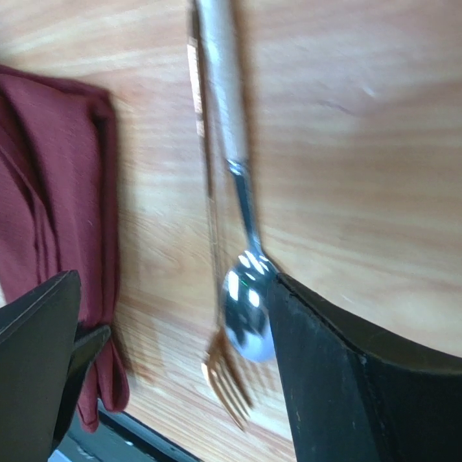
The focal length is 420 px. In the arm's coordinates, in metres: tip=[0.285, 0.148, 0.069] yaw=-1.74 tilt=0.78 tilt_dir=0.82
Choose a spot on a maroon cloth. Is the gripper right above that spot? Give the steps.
Maroon cloth: pixel (26, 125)
Going straight down, the gripper lands at: (251, 225)
Offset right in the picture ≈ -0.155 m
Offset up in the picture ≈ 0.024 m
Picture right, in the arm's axes = (cos(yaw), sin(yaw)) = (cos(-1.74), sin(-1.74)) = (-0.168, -0.986)
Picture up, in the arm's axes = (-sin(yaw), cos(yaw)) = (0.986, -0.168)
Move = offset right × picture right + offset up × picture up = -0.155 × (-0.168, -0.986) + 0.024 × (0.986, -0.168) = (0.050, 0.149) m
Target = tip + move = (0.285, 0.148) + (0.050, 0.149) = (0.335, 0.297) m
Distance to move = √(0.050² + 0.149²) = 0.157 m
Lined up (within 0.02 m)? 0.157 ≥ 0.02, so no
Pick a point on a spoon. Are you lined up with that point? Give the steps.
Spoon: pixel (248, 279)
Going straight down, the gripper lands at: (251, 225)
Offset right in the picture ≈ 0.003 m
Offset up in the picture ≈ -0.026 m
Picture right, in the arm's axes = (cos(yaw), sin(yaw)) = (cos(-1.74), sin(-1.74)) = (-0.168, -0.986)
Picture up, in the arm's axes = (-sin(yaw), cos(yaw)) = (0.986, -0.168)
Move = offset right × picture right + offset up × picture up = 0.003 × (-0.168, -0.986) + (-0.026) × (0.986, -0.168) = (-0.026, 0.001) m
Target = tip + move = (0.285, 0.148) + (-0.026, 0.001) = (0.259, 0.149) m
Distance to move = √((-0.026)² + 0.001²) = 0.026 m
Lined up (within 0.02 m)? 0.026 ≥ 0.02, so no
